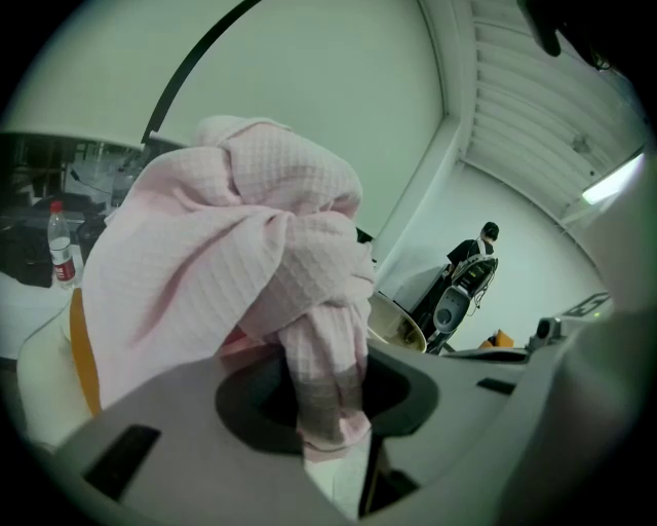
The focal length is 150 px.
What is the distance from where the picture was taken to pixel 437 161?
1209 millimetres

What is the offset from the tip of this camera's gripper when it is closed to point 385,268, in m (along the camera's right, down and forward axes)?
(0.628, 0.009, 1.576)

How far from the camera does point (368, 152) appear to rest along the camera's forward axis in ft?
2.451

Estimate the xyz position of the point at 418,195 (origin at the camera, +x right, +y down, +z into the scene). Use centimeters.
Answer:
(87.5, -66.3, 132.8)

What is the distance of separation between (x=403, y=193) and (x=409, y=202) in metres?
0.113

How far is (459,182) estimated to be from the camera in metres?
1.774

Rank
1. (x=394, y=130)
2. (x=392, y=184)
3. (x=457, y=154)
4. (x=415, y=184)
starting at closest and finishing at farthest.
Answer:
(x=394, y=130) < (x=392, y=184) < (x=415, y=184) < (x=457, y=154)

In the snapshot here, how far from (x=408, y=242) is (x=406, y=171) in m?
0.970

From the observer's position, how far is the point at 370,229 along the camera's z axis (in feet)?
4.378

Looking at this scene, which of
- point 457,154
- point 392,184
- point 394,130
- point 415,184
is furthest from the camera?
point 457,154

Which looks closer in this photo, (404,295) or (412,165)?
(412,165)

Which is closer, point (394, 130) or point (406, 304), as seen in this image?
point (394, 130)

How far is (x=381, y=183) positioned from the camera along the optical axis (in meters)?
1.029

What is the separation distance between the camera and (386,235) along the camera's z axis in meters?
1.488

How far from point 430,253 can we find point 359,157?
6.091 feet

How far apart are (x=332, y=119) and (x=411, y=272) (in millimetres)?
2142

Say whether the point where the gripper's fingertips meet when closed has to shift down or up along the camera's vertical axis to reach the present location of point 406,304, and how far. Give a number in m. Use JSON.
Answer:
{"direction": "down", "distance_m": 0.567}

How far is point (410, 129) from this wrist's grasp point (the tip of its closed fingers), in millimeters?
1431

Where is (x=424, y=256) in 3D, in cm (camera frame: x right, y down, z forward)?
(137.9, -9.9, 203.4)

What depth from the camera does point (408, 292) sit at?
213.3 cm

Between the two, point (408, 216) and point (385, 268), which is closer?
point (408, 216)

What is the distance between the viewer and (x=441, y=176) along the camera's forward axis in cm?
143.1

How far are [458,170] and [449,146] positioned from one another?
3.317 ft

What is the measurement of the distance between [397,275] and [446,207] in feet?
4.161

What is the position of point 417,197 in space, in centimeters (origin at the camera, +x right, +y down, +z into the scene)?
(86.3, -64.1, 133.2)

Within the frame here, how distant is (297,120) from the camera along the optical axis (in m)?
0.425
